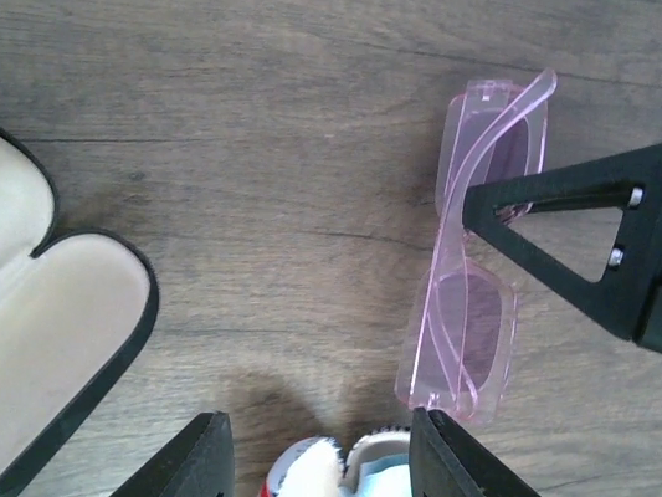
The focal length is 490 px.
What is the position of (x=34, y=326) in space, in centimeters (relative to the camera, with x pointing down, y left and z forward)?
(2.6, 9.9, 15.9)

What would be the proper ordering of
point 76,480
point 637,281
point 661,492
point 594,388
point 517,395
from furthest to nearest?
1. point 661,492
2. point 594,388
3. point 517,395
4. point 76,480
5. point 637,281

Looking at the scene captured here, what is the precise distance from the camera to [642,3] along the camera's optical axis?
0.293 m

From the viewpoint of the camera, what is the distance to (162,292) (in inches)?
7.71

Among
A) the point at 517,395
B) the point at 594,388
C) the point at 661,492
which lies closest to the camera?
the point at 517,395

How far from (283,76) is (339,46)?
0.031 metres

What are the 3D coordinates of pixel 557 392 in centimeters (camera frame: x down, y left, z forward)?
(8.1, -12.7, 27.3)

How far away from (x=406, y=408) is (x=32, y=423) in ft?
0.532

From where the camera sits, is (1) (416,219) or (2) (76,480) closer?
(2) (76,480)

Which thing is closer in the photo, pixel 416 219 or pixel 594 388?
pixel 416 219

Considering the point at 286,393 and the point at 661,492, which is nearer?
the point at 286,393

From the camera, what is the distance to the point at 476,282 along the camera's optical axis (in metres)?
0.207

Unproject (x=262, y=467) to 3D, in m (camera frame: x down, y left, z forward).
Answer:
(0.097, 0.030, 0.211)

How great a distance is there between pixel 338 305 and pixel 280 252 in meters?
0.037

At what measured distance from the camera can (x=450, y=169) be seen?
0.219 metres

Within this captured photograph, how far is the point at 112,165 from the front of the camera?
0.189 meters

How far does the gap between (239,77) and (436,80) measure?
0.098 m

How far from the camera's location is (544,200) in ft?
0.616

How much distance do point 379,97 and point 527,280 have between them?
0.411 ft

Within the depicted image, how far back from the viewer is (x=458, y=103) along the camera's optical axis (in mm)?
230

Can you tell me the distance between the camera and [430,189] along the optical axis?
0.792ft

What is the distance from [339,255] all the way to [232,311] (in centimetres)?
5.4

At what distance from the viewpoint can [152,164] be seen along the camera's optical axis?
194 millimetres
